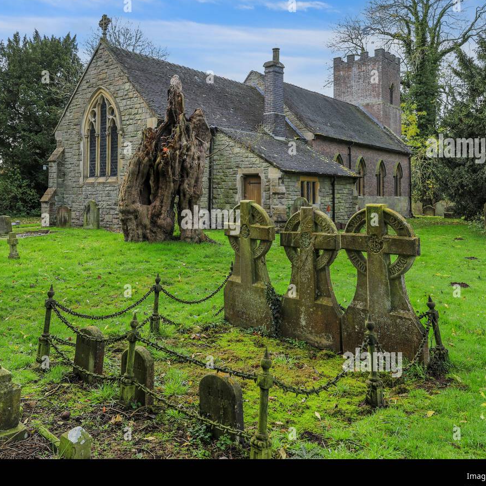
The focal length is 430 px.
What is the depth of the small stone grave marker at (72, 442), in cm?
330.1
